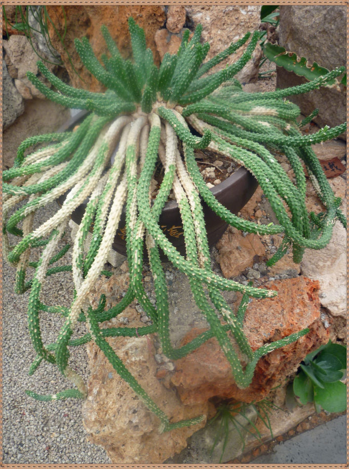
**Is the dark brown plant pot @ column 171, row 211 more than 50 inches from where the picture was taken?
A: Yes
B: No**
B

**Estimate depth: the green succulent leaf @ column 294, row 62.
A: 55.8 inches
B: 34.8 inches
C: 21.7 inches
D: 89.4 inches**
B

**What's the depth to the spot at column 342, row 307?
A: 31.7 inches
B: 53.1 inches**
A

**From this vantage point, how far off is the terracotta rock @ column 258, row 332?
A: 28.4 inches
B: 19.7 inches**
A

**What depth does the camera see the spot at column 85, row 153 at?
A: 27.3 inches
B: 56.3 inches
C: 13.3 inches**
A

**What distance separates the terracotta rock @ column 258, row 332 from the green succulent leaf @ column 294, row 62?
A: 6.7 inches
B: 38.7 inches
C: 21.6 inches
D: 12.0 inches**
C

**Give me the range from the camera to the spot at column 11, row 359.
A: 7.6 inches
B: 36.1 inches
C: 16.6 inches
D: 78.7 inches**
B

